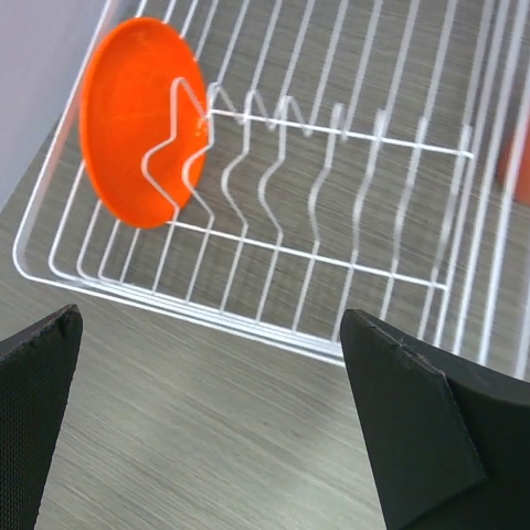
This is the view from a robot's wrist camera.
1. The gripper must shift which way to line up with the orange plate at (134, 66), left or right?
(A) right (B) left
B
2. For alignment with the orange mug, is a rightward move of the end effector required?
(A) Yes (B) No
A
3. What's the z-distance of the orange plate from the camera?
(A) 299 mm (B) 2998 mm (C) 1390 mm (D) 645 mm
A
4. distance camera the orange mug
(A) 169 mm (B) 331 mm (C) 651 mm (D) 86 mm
B
